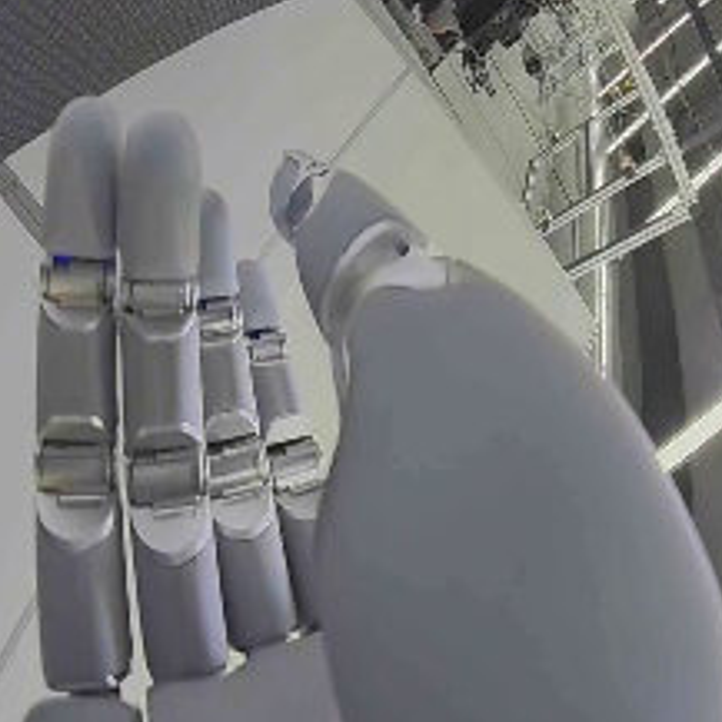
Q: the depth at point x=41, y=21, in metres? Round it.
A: 0.20 metres
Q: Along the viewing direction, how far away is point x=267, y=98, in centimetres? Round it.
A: 115 centimetres
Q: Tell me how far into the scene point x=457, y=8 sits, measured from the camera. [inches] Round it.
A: 72 inches
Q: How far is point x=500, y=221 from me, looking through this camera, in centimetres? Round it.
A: 152 centimetres
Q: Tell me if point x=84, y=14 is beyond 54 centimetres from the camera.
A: no
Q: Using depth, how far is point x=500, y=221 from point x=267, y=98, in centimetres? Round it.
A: 86 centimetres
